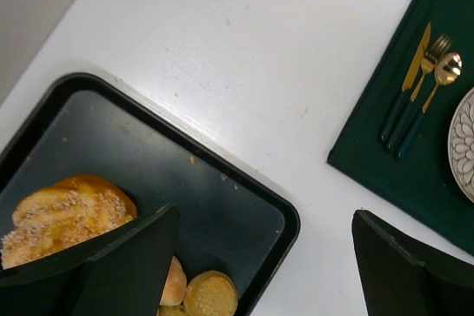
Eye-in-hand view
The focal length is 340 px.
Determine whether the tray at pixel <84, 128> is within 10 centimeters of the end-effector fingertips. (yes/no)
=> No.
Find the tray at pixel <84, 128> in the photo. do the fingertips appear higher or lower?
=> Lower.
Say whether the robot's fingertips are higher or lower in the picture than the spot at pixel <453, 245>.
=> Higher.
